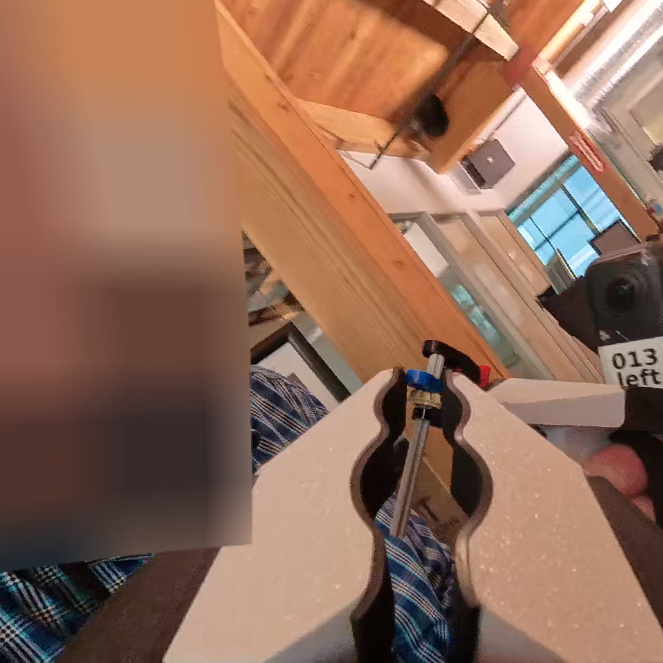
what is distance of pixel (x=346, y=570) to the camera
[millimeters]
71 millimeters.
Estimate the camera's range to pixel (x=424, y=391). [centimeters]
14.0 centimeters.
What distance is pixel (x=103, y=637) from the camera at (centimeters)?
6.6 centimeters.
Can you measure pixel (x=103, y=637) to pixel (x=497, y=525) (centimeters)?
5.7 centimeters.
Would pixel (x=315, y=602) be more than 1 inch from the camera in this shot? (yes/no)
Yes.
